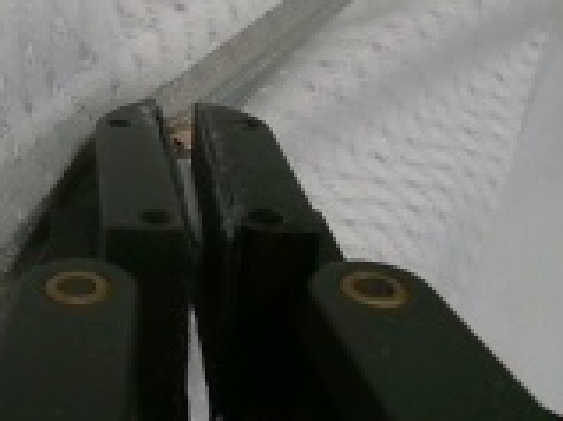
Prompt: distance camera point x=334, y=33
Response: Roughly 17.5 centimetres.

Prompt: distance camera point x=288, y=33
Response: Roughly 16.7 centimetres.

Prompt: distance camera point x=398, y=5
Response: Roughly 18.8 centimetres.

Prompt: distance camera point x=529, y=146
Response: Roughly 22.9 centimetres.

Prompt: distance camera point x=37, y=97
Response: Roughly 11.2 centimetres.

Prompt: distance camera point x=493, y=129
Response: Roughly 20.8 centimetres.

